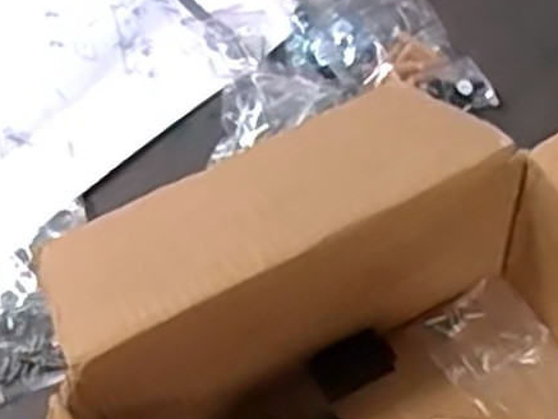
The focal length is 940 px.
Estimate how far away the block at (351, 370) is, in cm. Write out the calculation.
Opposite edges: (315, 384), (390, 343)
Actual size ~ 4.6 cm
Size in pixels = sqrt((390 - 315)**2 + (384 - 343)**2) = 85 px
Distance from the camera = focal length * actual size / size in pixels = 940 * 4.6 / 85 = 50.9 cm
